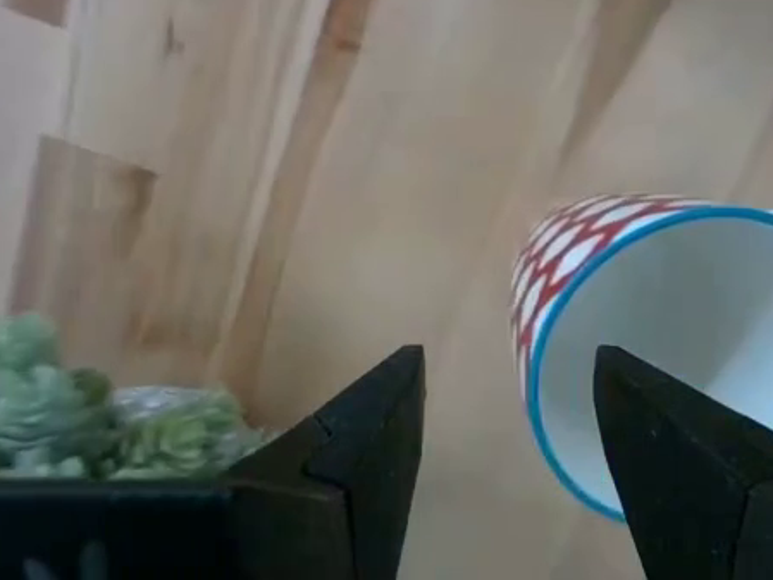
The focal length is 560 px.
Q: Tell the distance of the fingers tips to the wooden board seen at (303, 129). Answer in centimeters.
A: 14.9 centimeters
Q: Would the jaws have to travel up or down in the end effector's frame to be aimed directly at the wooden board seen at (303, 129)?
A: up
